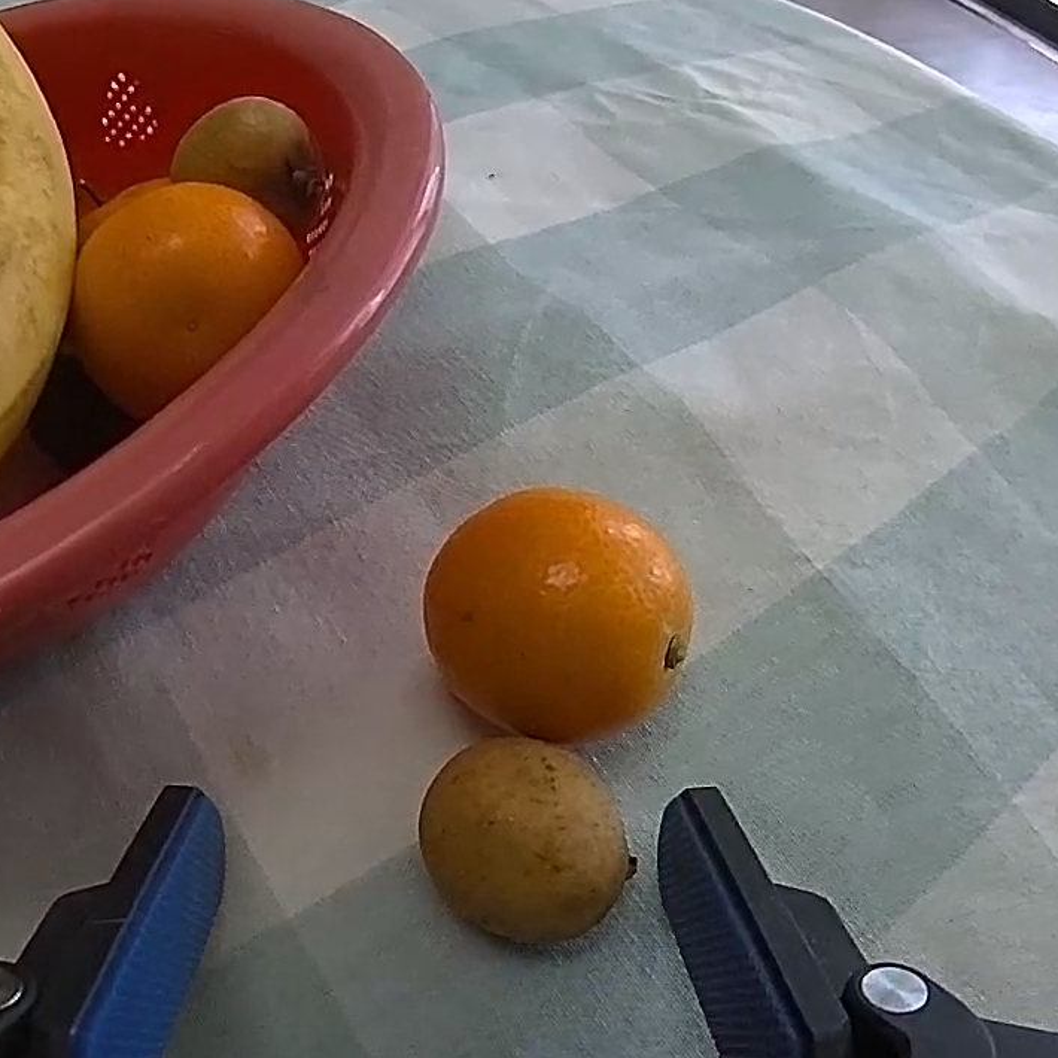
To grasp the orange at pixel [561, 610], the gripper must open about 36 millimetres.
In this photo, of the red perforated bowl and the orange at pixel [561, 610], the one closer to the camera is the orange.
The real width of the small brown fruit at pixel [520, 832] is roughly 24 millimetres.
